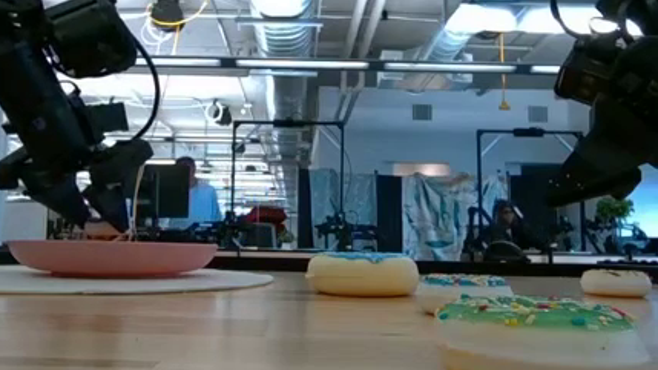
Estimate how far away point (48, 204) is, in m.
0.526
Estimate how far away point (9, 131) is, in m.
0.468
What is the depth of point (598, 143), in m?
0.381
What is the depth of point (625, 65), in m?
0.342
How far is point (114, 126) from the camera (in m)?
0.530
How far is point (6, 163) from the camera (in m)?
0.515
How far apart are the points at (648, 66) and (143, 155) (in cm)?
40.2
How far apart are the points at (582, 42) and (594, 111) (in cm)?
6.3
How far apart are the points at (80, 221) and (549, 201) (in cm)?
46.5
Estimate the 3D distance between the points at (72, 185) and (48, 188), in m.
0.029
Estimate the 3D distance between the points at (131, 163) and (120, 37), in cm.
12.2
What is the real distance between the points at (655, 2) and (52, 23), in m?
0.511
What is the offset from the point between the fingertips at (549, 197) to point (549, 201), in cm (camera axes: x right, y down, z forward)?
0.5, 0.4, 1.0
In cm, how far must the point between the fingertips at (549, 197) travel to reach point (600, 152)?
4.9
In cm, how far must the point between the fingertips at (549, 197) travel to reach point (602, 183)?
4.9
